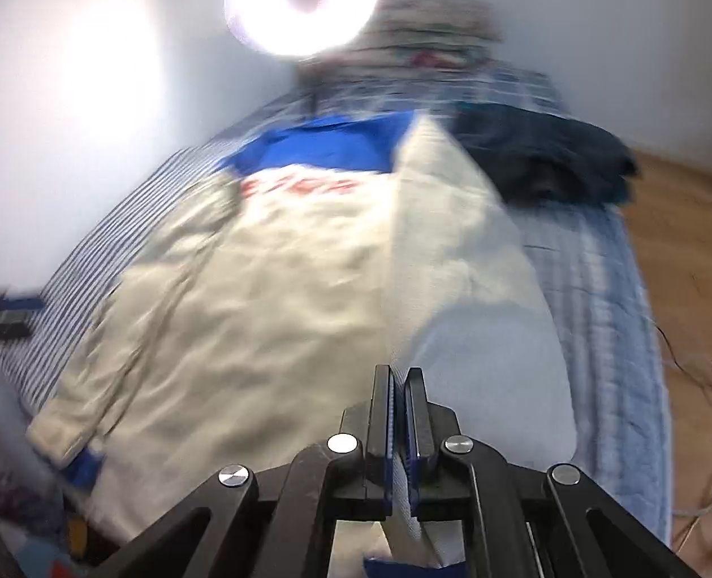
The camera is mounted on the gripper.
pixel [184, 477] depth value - 24.9 cm
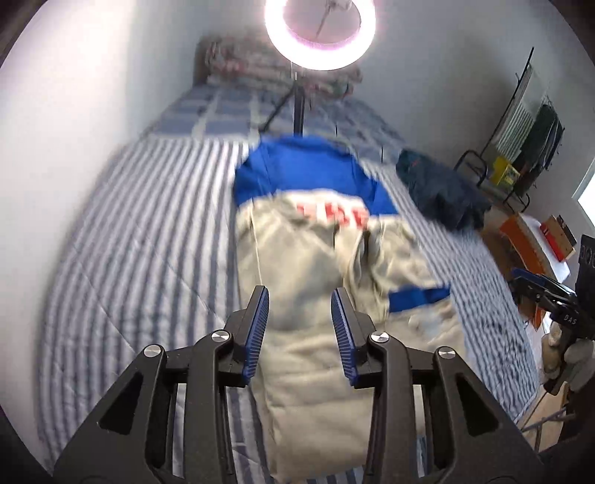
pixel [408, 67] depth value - 118.4 cm
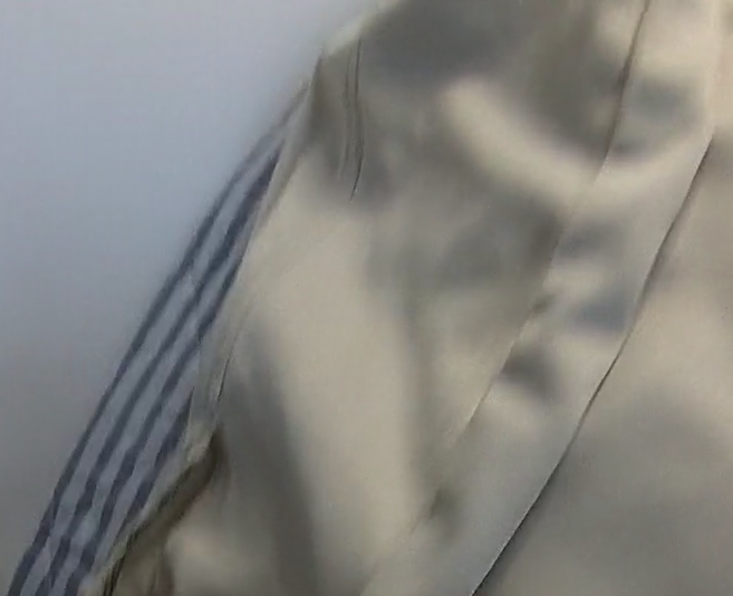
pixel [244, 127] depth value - 45.2 cm
